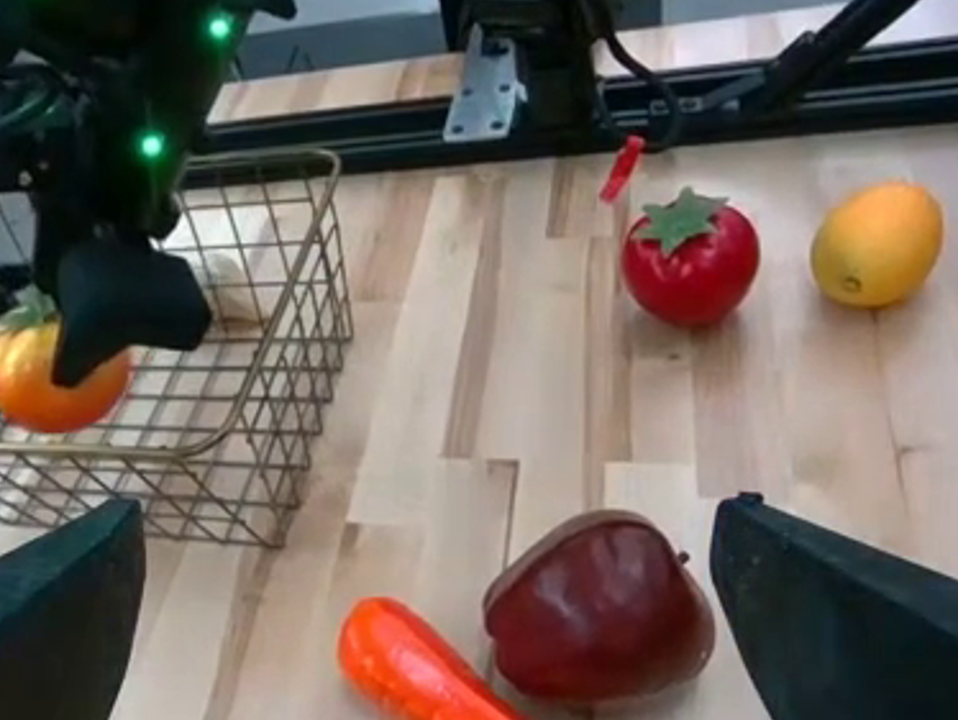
Hey, how wide's the dark red apple? I need it in cm. Just the number.
Answer: 8.2
Checking: how far is the orange carrot from my camera right now? I need it in cm. Just the number.
Answer: 34.1
Distance of the dark red apple seen at 592,608 relative to the orange carrot seen at 405,667? I need it in cm. Just the number.
Answer: 8.3
